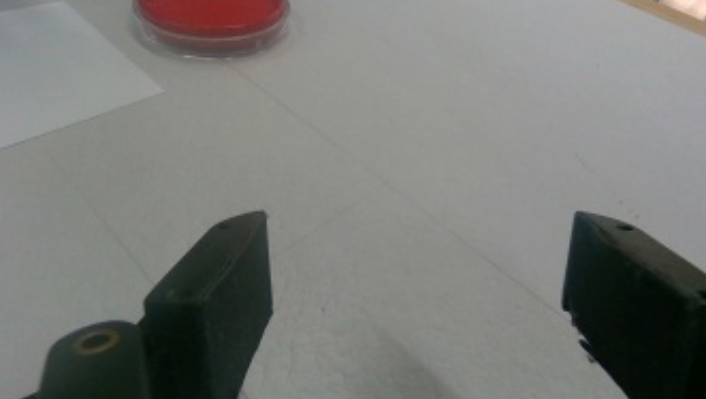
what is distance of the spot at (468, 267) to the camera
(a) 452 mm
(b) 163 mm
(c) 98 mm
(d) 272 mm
(b)
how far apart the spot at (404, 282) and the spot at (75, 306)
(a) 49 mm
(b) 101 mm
(b)
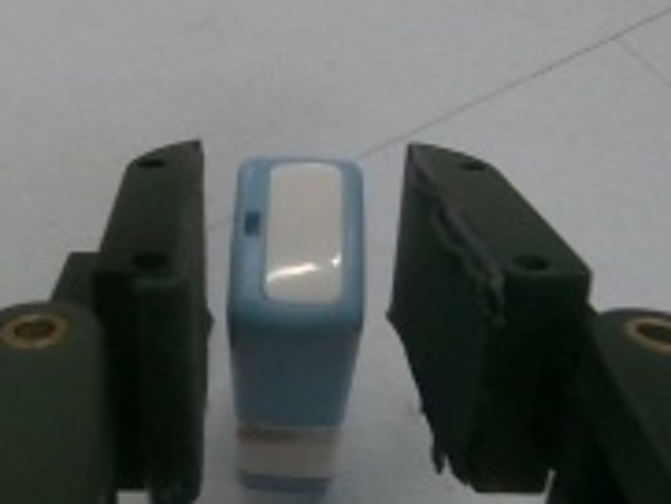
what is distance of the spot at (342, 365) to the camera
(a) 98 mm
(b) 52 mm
(a)
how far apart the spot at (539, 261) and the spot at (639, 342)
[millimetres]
13 mm
